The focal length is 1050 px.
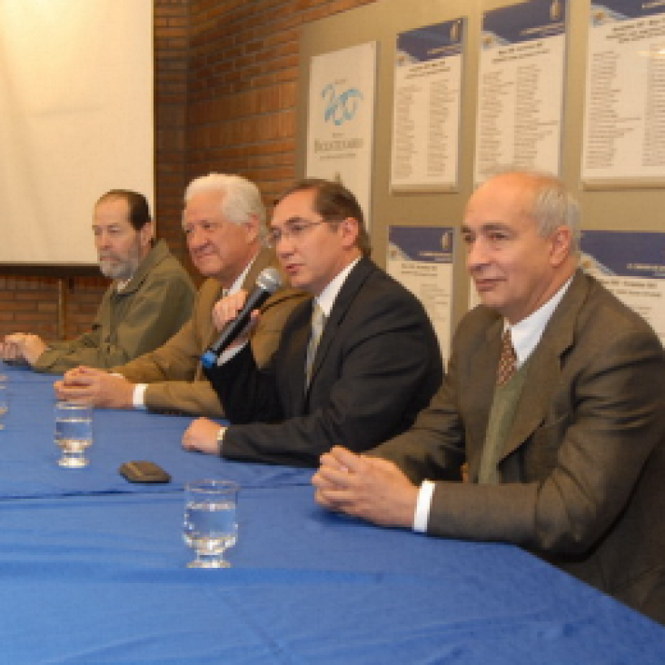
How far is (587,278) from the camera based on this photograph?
2211mm

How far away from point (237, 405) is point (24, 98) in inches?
161

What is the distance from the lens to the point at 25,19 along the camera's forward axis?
6.38 meters

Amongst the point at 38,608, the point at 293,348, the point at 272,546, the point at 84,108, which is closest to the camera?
the point at 38,608

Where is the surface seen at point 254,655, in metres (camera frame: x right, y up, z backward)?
(-0.09, -0.38, -1.25)

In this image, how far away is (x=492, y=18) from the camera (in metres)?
4.12

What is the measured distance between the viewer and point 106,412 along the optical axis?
3143 mm

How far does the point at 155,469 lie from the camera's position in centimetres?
220

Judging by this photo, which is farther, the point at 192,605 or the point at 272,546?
the point at 272,546

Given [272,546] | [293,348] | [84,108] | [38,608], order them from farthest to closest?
[84,108]
[293,348]
[272,546]
[38,608]

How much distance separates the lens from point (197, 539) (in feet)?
5.27

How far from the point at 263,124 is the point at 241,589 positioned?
16.5ft

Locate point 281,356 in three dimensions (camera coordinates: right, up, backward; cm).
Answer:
(-15, -7, -304)

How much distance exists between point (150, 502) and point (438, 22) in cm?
312

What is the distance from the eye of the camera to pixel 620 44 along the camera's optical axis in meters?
3.42

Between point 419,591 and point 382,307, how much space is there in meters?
1.30

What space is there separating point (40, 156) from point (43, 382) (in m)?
2.96

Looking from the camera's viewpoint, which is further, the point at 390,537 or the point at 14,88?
the point at 14,88

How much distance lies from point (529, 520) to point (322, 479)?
0.37m

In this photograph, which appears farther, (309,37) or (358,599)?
(309,37)

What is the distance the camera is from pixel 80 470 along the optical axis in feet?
7.39

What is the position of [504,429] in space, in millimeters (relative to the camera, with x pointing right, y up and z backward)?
(351, -198, -2146)

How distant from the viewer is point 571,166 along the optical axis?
12.0ft
